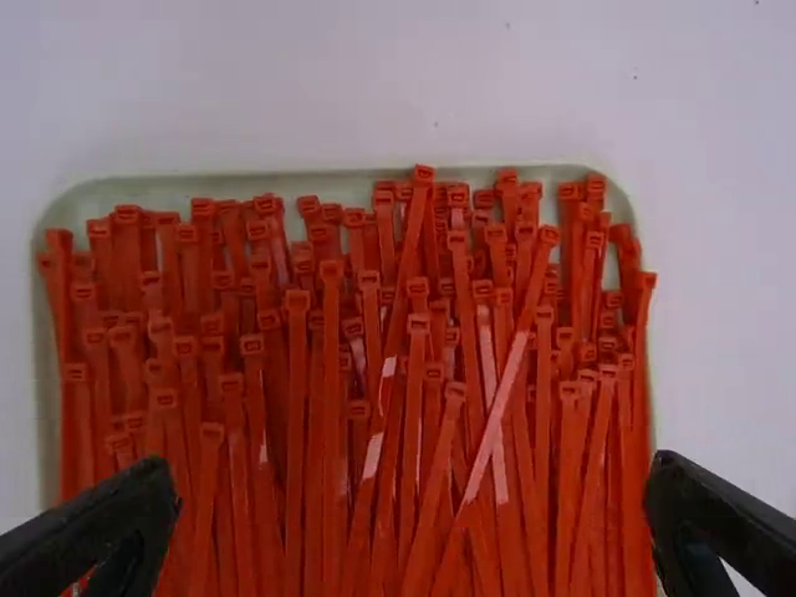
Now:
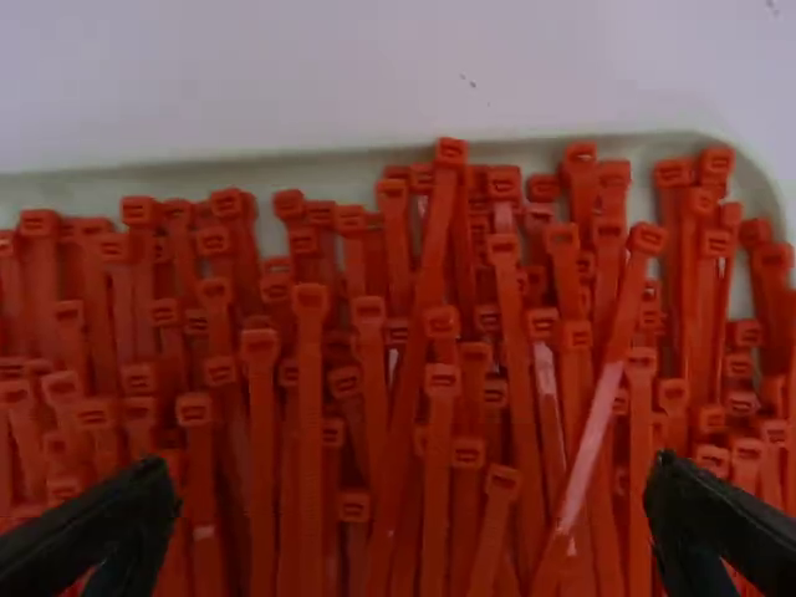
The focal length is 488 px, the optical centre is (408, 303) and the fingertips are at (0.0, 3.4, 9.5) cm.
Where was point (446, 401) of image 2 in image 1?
[420, 338]
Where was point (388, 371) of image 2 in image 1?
[380, 321]
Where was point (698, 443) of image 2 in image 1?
[579, 368]
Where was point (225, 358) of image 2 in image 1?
[271, 311]
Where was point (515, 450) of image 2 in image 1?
[463, 372]
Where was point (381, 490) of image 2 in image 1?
[377, 398]
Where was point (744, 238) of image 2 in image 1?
[613, 236]
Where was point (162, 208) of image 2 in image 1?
[219, 206]
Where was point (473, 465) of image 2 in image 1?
[437, 380]
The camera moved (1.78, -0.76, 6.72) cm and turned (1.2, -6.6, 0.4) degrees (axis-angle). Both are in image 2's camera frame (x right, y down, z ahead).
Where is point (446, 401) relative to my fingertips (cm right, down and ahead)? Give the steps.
In image 1: (420, 338)
Lens distortion: small
With the camera's turn undone = (420, 338) rotated by (-1.2, 6.6, -0.4) degrees = (477, 348)
Shift in y = 348 - 401 = -53 px
Pixels from centre = 348 - 303 = 45 px
Depth = (focal length * move down - pixels from centre * move ahead) / shift = (488 * (-0.76) - 45 * 6.72) / (-53) = (-370.88 - 302.4) / (-53) = -673.28 / (-53) = 12.7 cm
Right of the camera = (x - centre x) * depth / focal length = (446 - 408) * 12.7 / 488 = 1.0 cm
Down from the camera = (y - centre y) * depth / focal length = (401 - 303) * 12.7 / 488 = 2.6 cm
From the fingertips = (right, down, depth) - fingertips = (1.0, 2.6, 12.7) - (0.0, 3.4, 9.5) = (1.0, -0.8, 3.2) cm
Is that point where the fingertips would close? no
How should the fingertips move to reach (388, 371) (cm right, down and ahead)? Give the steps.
In image 1: (380, 321)
Lens distortion: small
With the camera's turn undone = (380, 321) rotated by (-1.2, 6.6, -0.4) degrees = (436, 331)
Shift in x = 436 - 388 = 48 px
Pixels from centre = 436 - 408 = 28 px
Depth = (focal length * move right - pixels from centre * move ahead) / shift = (488 * 1.78 - 28 * 6.72) / 48 = (868.64 - 188.16) / 48 = 680.48 / 48 = 14.2 cm
Right of the camera = (x - centre x) * depth / focal length = (388 - 408) * 14.2 / 488 = -0.6 cm
Down from the camera = (y - centre y) * depth / focal length = (371 - 303) * 14.2 / 488 = 2.0 cm
From the fingertips = (right, down, depth) - fingertips = (-0.6, 2.0, 14.2) - (0.0, 3.4, 9.5) = (-0.6, -1.4, 4.7) cm
Is that point where the fingertips would close? no
